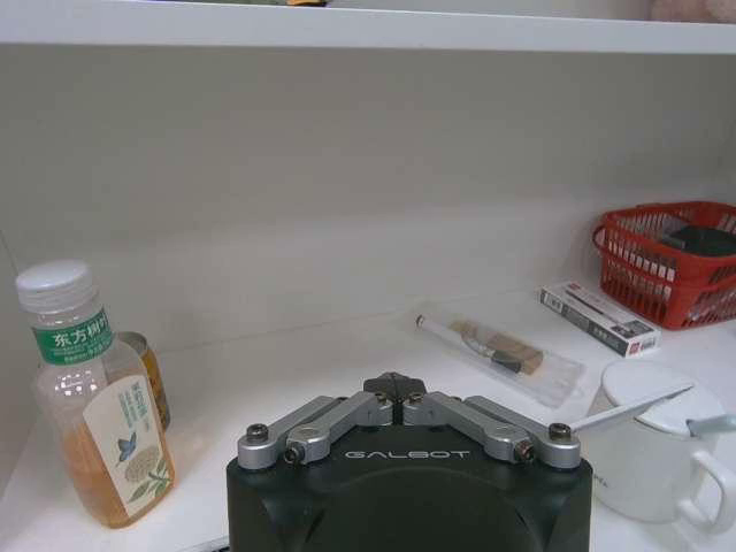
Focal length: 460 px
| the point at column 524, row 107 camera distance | 55.3 centimeters |
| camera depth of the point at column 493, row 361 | 51.4 centimeters |
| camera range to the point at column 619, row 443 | 34.0 centimeters |
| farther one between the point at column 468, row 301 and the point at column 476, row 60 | the point at column 468, row 301 |
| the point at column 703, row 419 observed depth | 30.5 centimeters |
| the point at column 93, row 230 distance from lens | 45.3 centimeters |
